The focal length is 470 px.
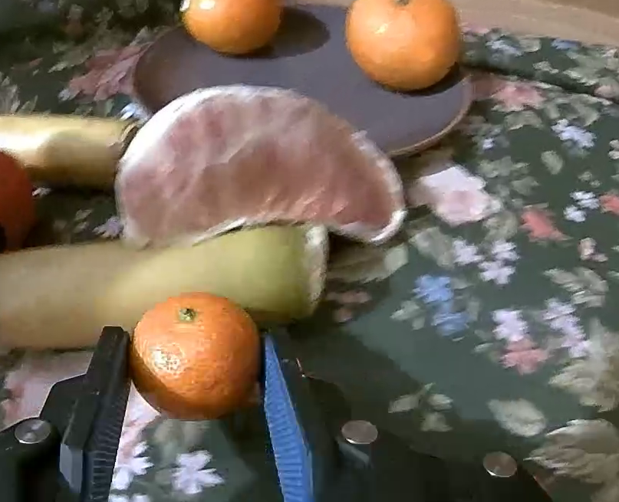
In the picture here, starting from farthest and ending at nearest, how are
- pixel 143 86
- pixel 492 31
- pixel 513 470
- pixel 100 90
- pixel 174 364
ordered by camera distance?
pixel 492 31
pixel 100 90
pixel 143 86
pixel 174 364
pixel 513 470

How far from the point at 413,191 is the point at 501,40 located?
21.9 centimetres

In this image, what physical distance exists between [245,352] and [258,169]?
2.51 inches

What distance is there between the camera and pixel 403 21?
228 millimetres

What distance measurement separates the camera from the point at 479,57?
31.6 cm

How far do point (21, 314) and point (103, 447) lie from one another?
78 millimetres

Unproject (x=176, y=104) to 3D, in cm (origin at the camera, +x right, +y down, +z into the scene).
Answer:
(-3.9, -4.4, 13.3)

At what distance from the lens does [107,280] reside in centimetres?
13.2

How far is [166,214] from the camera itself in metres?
0.141

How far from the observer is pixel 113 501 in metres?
0.108

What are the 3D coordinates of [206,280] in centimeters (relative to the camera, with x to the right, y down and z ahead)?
(-3.0, 0.9, 13.7)

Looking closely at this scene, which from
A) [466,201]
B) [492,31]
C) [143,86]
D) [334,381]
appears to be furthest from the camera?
[492,31]

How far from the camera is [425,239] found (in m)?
0.192

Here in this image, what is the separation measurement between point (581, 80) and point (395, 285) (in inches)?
10.35

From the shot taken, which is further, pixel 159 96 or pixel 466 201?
pixel 159 96

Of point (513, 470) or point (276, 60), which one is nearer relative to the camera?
point (513, 470)

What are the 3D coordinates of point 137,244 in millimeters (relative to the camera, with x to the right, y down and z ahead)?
(-52, -2, 137)

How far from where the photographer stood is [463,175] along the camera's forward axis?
225 millimetres

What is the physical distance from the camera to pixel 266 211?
0.500 feet

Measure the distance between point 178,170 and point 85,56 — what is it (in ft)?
0.710

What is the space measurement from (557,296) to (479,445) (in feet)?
0.238

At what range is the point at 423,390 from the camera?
0.144m

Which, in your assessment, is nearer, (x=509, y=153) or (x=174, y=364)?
(x=174, y=364)
